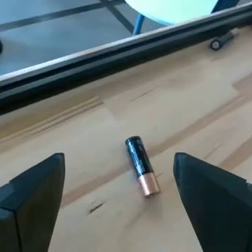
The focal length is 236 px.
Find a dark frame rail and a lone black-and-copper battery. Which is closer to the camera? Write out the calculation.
Dark frame rail: at (49, 64), depth ≈ 21.8 cm
Lone black-and-copper battery: at (140, 166), depth ≈ 18.3 cm
Comparison: 18.3 < 21.8
Answer: lone black-and-copper battery
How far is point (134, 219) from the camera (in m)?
0.169
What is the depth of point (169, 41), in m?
0.266
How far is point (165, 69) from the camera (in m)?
0.262
